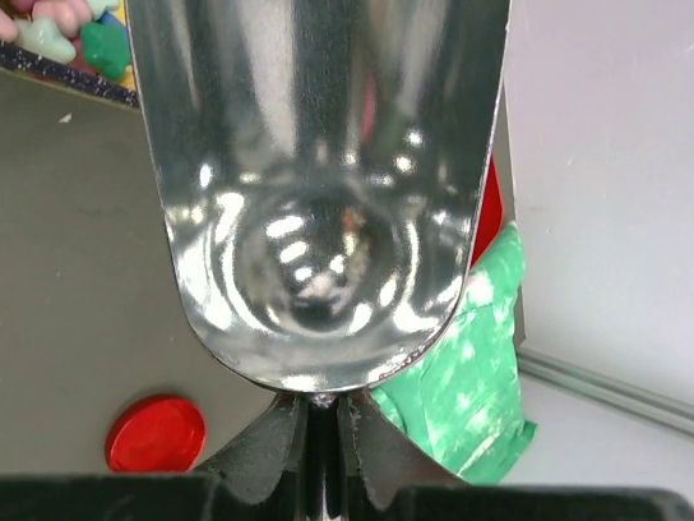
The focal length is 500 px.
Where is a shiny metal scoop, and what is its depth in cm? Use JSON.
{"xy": [322, 128], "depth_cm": 10.8}
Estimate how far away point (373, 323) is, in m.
0.120
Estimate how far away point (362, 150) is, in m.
0.112
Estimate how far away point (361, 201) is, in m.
0.116
